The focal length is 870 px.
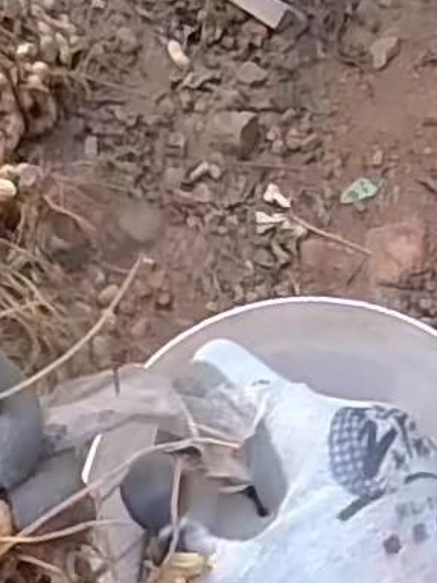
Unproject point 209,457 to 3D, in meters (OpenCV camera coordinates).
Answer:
(-0.003, 0.045, 0.239)

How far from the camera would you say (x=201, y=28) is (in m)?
0.967

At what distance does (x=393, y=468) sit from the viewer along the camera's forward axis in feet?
0.743

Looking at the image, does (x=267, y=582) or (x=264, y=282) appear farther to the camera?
(x=264, y=282)

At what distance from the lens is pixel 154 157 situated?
2.885 feet

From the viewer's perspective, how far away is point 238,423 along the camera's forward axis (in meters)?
0.232

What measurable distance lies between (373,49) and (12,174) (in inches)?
16.37

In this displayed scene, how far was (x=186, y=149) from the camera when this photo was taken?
2.923ft

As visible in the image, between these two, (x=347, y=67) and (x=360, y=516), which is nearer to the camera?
(x=360, y=516)

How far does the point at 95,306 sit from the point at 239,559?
53.8 cm

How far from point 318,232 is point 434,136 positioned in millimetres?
147

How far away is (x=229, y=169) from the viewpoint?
891mm

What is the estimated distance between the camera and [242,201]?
0.877 m

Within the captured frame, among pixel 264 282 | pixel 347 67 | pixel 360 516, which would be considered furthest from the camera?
pixel 347 67

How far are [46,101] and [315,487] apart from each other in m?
0.664

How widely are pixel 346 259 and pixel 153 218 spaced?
0.629ft

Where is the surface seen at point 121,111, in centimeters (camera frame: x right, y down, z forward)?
(-10.1, -18.6, 88.8)

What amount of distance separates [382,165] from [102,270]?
29.5 centimetres

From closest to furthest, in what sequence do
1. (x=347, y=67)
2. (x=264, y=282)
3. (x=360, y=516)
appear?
1. (x=360, y=516)
2. (x=264, y=282)
3. (x=347, y=67)

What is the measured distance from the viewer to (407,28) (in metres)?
0.920

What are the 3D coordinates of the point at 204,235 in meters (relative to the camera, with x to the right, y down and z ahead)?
(-0.014, -0.056, 0.859)

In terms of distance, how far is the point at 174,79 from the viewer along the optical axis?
3.045ft
